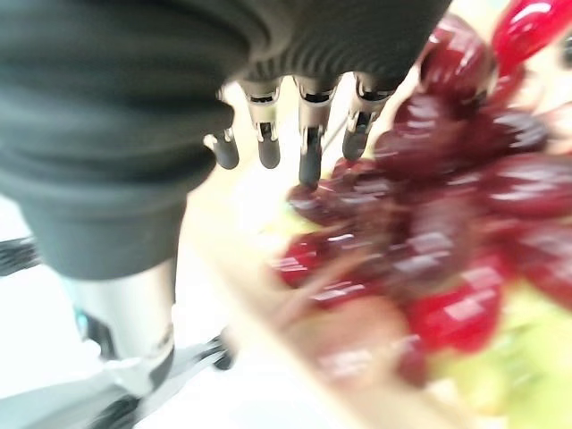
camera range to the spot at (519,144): 0.124m.
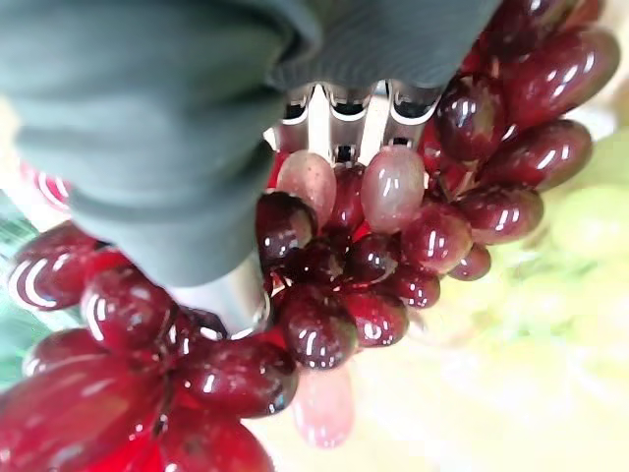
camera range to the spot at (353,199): 0.110m.
